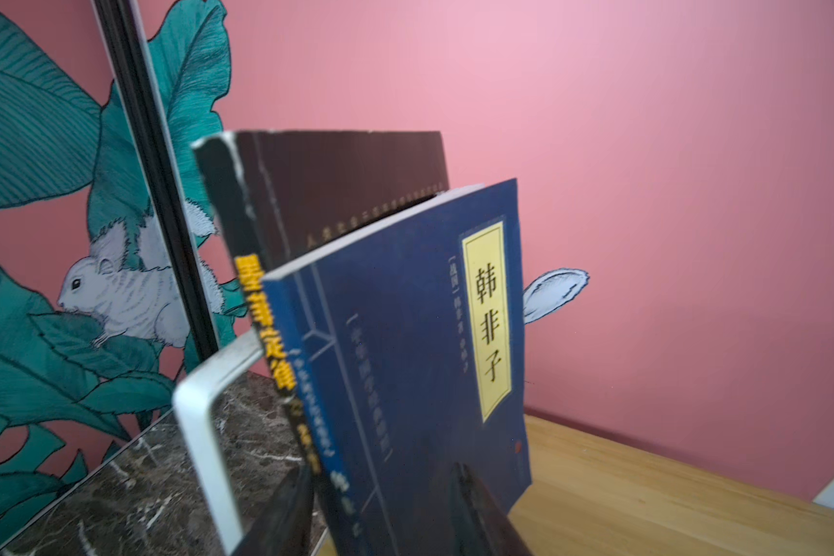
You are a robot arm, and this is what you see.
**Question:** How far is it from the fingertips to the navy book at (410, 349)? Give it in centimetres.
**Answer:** about 4.2cm

